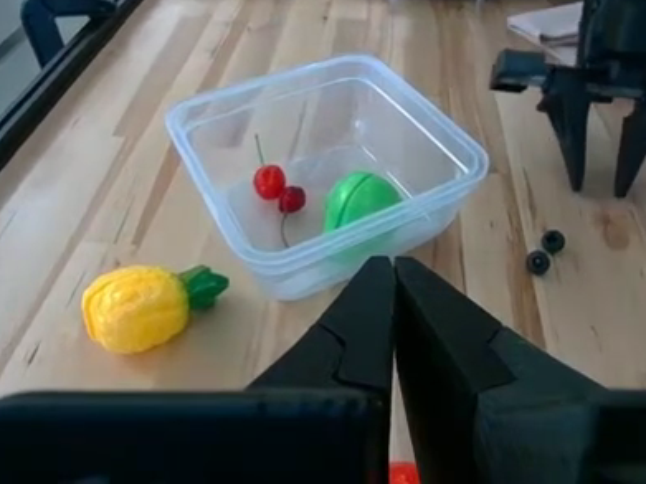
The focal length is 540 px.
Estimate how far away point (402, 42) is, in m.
0.58
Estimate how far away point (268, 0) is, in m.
0.66
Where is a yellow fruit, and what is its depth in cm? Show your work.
Pixel: (141, 299)
Endpoints: (154, 268), (154, 346)
Size in pixels = 346 - 268 = 78 px
Real size ≈ 4.3 cm
Distance = focal length × real size / size in pixels = 540 × 4.3 / 78 = 29.8 cm
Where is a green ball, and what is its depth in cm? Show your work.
Pixel: (365, 194)
Endpoints: (326, 209), (388, 182)
Size in pixels = √((388 - 326)² + (209 - 182)²) = 68 px
Real size ≈ 4.5 cm
Distance = focal length × real size / size in pixels = 540 × 4.5 / 68 = 35.7 cm
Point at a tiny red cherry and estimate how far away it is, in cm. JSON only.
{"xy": [270, 179], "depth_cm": 39.1}
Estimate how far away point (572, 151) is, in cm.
39.1
